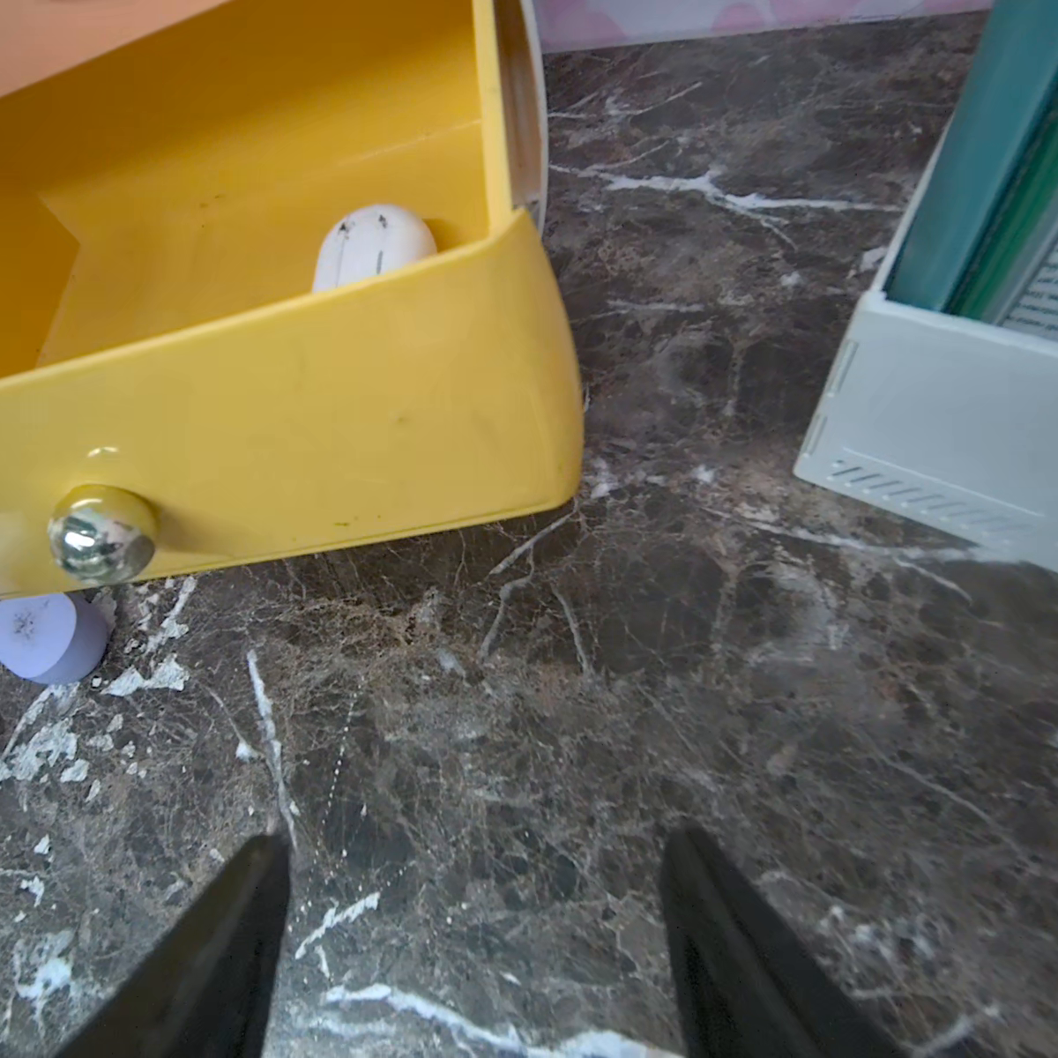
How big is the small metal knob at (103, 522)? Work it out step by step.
True size ≈ 2.2 cm
Edges: (103, 486), (103, 584)
Apparent size = 584 - 486 = 98 px
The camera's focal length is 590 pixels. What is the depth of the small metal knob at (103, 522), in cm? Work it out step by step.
Depth = focal length * true size / apparent size = 590 * 2.2 / 98 = 13.2 cm
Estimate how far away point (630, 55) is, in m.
0.382
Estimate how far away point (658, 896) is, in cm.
20.0
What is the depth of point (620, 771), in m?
0.218
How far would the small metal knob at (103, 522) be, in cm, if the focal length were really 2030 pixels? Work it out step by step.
Depth = focal length * true size / apparent size = 2030 * 2.2 / 98 = 45.6 cm
